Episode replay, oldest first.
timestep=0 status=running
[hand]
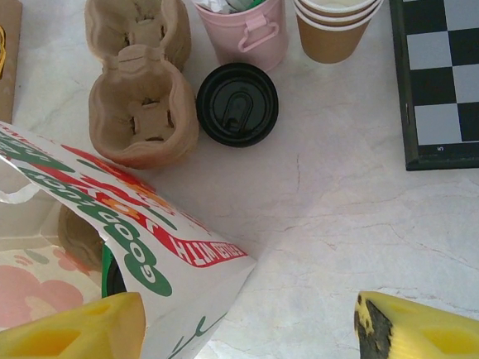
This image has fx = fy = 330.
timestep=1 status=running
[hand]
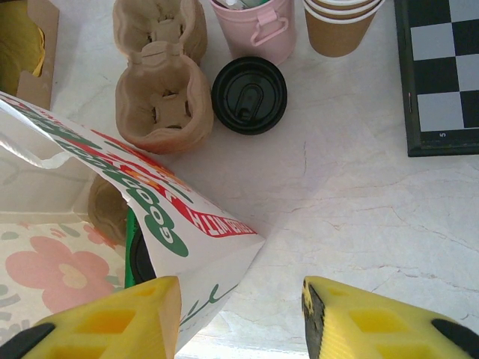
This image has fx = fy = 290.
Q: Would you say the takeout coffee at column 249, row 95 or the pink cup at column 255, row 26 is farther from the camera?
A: The takeout coffee
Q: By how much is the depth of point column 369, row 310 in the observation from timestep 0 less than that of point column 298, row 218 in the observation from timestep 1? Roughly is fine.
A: 275 millimeters
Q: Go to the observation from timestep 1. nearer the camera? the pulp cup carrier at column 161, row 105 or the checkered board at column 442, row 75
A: The checkered board
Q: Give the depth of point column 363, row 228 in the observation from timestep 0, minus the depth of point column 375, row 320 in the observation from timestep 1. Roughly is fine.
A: 281 millimeters
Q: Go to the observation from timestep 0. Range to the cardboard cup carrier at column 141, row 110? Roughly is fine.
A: Around 377 millimeters
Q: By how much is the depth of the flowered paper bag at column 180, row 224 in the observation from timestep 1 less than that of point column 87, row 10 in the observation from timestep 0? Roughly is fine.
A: 221 millimeters
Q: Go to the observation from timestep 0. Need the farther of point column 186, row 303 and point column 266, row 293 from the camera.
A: Point column 266, row 293
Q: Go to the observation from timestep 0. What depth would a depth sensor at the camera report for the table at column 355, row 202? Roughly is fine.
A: Around 358 millimeters
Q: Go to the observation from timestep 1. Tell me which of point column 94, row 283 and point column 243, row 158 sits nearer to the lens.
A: Point column 94, row 283
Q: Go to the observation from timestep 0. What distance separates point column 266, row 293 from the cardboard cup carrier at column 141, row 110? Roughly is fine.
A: Around 252 millimeters
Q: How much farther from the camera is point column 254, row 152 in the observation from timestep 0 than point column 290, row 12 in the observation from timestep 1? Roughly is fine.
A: 66 millimeters
